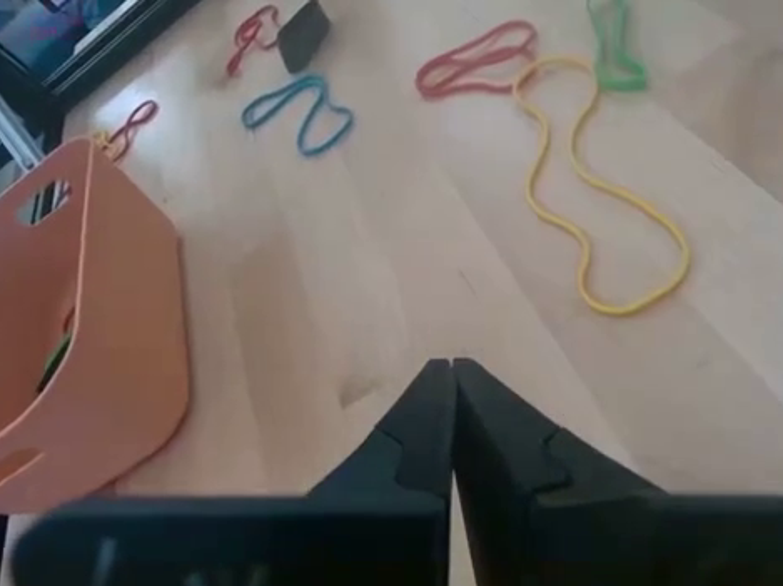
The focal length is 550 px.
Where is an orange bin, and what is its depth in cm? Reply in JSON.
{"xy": [87, 266], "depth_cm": 25.1}
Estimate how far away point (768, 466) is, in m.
0.16
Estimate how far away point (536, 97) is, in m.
0.27
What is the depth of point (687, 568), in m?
0.04
